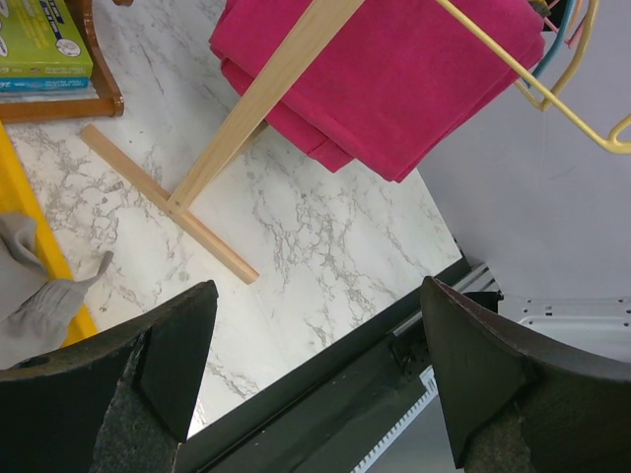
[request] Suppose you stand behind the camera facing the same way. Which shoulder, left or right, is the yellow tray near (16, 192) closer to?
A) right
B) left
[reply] B
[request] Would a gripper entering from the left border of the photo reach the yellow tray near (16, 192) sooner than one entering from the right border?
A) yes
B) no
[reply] A
